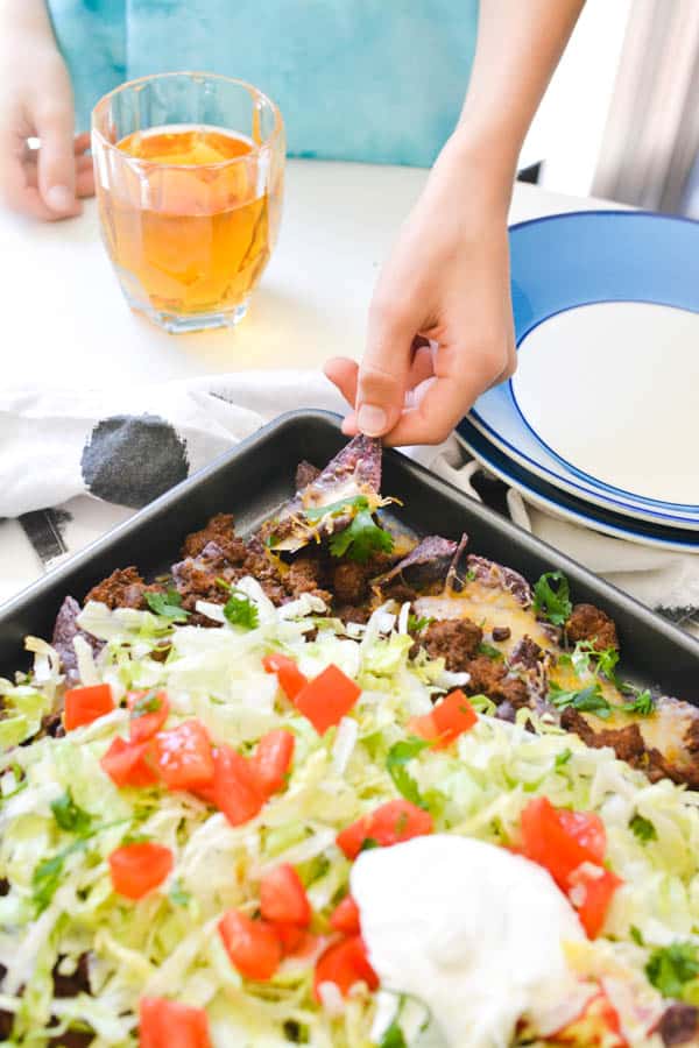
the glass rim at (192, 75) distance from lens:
0.668 meters
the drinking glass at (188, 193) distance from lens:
0.616 meters
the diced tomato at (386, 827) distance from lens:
0.455 meters
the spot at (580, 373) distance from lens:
0.638 meters
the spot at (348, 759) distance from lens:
0.478 meters
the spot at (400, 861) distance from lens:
0.437 meters
